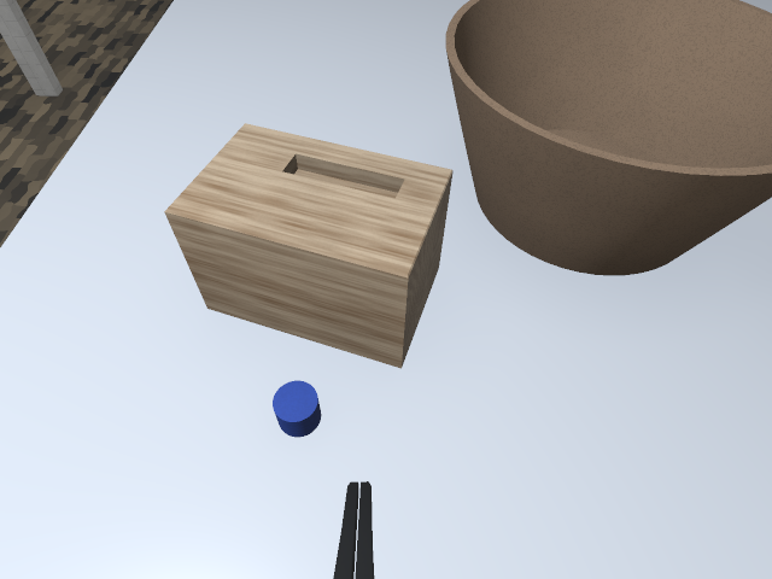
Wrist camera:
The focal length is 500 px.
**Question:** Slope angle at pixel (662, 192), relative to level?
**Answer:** Approximately 74°.

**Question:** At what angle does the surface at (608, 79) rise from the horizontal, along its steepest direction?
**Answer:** Approximately 72°.

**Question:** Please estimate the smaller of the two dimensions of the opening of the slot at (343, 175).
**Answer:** Approximately 1 cm.

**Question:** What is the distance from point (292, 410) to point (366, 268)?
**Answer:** Approximately 6 cm.

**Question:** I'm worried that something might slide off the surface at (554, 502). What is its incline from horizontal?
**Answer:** Approximately 0°.

